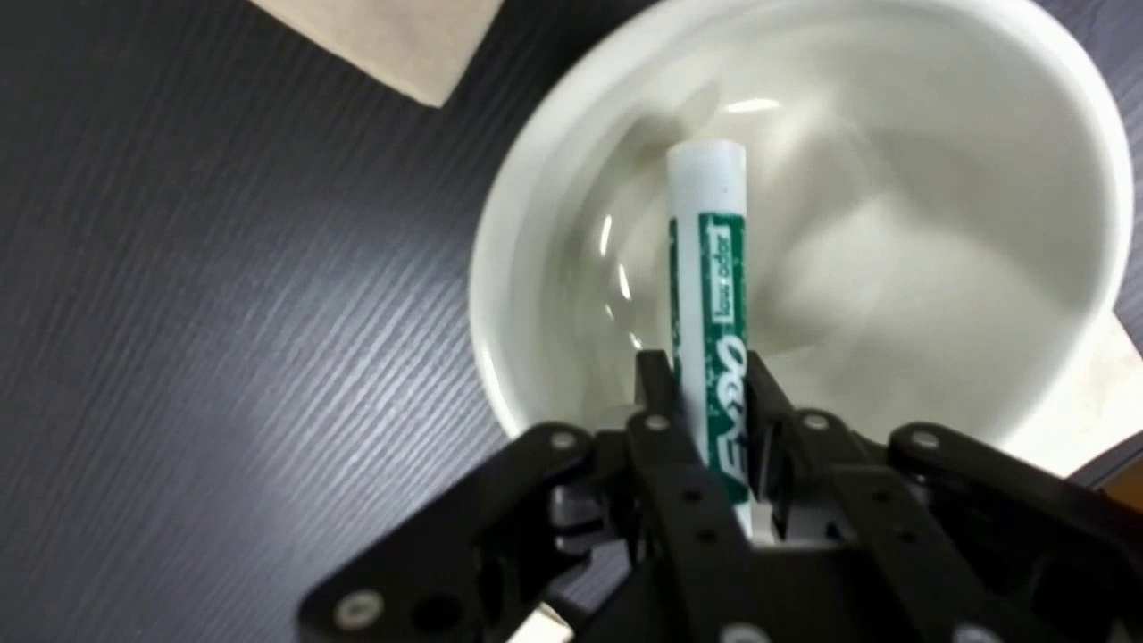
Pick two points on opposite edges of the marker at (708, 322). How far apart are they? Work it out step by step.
Physical span ≈ 1.7 cm
Edge pixels: (672, 323), (745, 322)
Span in pixels = √((745 - 672)² + (323 - 322)²) = 73 px
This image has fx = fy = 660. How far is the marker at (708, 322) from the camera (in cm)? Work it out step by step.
Depth = focal length × physical span / span in pixels = 660 × 1.7 / 73 = 15.4 cm
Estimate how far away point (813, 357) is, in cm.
19.5
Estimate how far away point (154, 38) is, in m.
0.15
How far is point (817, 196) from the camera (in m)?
0.17
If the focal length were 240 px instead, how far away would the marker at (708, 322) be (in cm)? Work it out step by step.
Depth = focal length × physical span / span in pixels = 240 × 1.7 / 73 = 5.6 cm
